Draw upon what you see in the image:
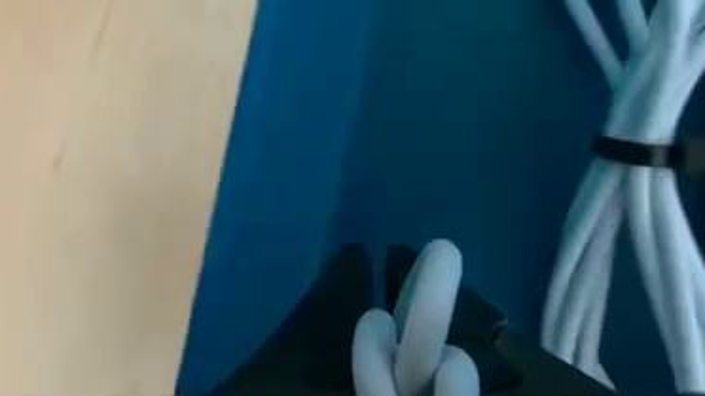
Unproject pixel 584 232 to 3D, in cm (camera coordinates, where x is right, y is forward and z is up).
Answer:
(4.3, 11.7, -0.6)

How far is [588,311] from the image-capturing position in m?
0.120

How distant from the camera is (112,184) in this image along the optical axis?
0.128 meters

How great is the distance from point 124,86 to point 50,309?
2.01 inches

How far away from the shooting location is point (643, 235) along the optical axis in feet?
0.372

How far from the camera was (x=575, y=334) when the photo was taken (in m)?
0.120

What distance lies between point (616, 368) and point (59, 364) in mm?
116

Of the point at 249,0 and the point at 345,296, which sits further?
the point at 249,0

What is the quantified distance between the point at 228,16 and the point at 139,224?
48 millimetres

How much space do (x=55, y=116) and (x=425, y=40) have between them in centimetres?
7.9

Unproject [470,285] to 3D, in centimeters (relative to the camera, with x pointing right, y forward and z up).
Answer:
(2.4, 12.7, -1.8)

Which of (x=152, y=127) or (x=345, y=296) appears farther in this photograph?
(x=152, y=127)

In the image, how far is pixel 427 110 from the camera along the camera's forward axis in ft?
0.408

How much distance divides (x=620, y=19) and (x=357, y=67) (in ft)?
0.173

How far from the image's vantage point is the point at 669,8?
10.6 centimetres

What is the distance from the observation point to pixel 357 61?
0.402 ft

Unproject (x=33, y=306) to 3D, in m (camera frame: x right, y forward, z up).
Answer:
(-0.069, 0.130, -0.023)

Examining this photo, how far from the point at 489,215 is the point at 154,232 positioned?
0.070 metres

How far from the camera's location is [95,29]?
4.91 inches

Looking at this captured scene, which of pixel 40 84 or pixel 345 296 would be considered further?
pixel 40 84

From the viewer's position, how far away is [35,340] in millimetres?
131
